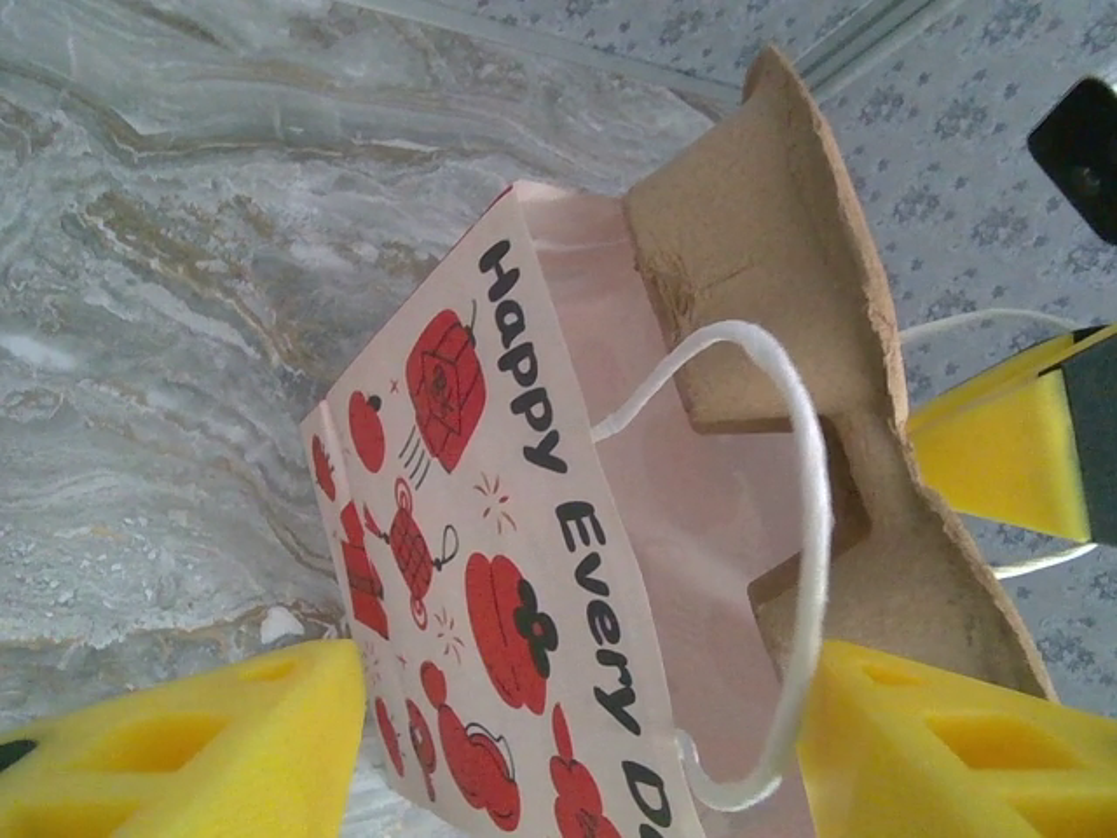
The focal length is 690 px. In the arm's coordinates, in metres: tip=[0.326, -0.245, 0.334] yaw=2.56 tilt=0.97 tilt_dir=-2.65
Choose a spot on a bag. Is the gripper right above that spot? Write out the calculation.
Bag: pixel (564, 601)
Spot straight below the gripper: (214, 677)
Gap right in the picture: about 0.056 m
Gap up in the picture: about 0.020 m
Picture right, in the arm's axes = (cos(yaw), sin(yaw)) = (cos(2.56), sin(2.56)) = (-0.836, 0.549)
Picture up, in the arm's axes = (-sin(yaw), cos(yaw)) = (-0.549, -0.836)
Move = gap right * picture right + gap up * picture up = 0.056 * (-0.836, 0.549) + 0.020 * (-0.549, -0.836) = (-0.058, 0.014) m
Goal = tip + move = (0.326, -0.245) + (-0.058, 0.014) = (0.268, -0.231) m
Length of the move = sqrt((-0.058)^2 + 0.014^2) = 0.060 m
Lined up (within 0.02 m)? 0.060 >= 0.02, so no
